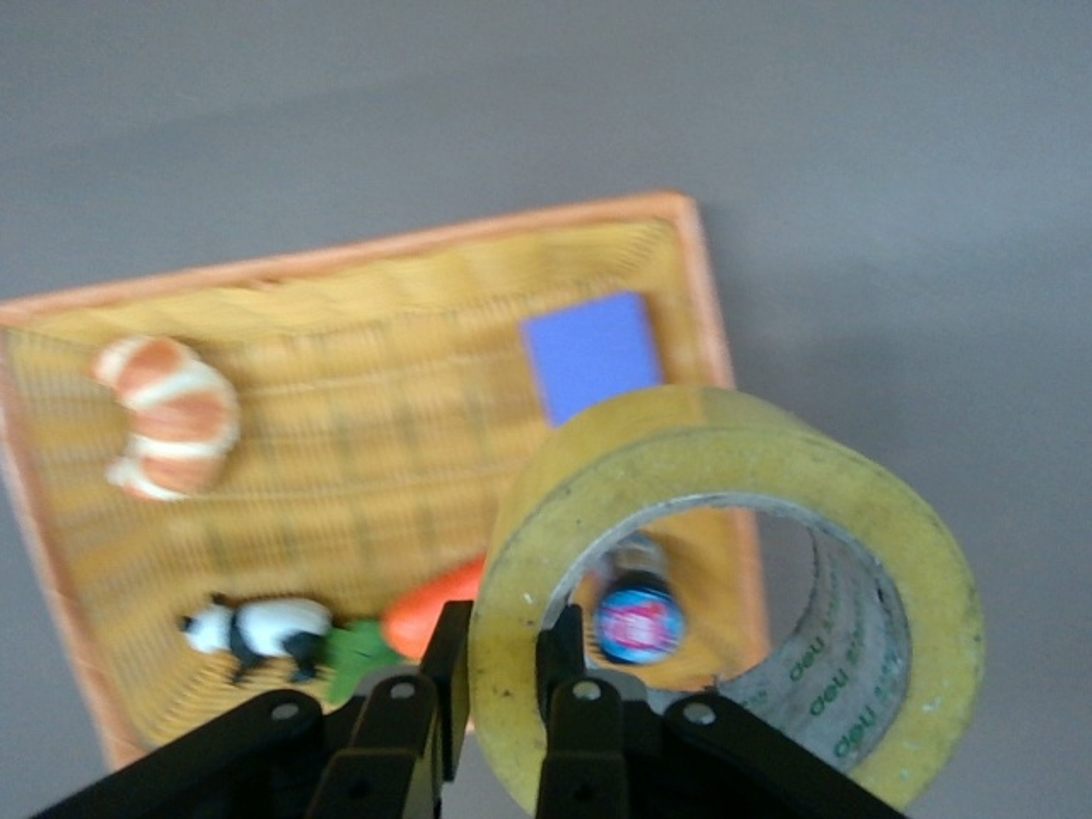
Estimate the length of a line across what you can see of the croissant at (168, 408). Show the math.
Physical span ~ 9.5 cm
Opposite edges: (159, 337), (180, 497)
Span in the image = sqrt((180 - 159)**2 + (497 - 337)**2) = 161 px
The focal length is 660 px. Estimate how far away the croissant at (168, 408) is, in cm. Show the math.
Distance from the camera = focal length * physical span / span in the image = 660 * 9.5 / 161 = 38.9 cm
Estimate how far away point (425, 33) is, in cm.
38.5
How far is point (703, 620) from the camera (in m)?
0.400
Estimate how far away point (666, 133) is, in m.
0.391
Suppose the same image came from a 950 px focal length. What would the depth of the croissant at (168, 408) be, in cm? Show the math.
Distance from the camera = focal length * physical span / span in the image = 950 * 9.5 / 161 = 56.1 cm
